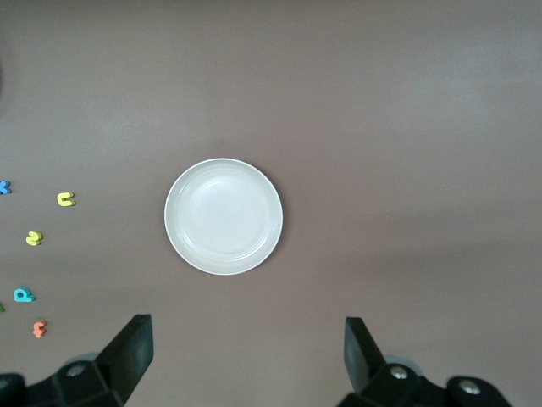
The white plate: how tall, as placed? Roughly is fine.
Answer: About 2 centimetres.
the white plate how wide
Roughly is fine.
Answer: About 20 centimetres.
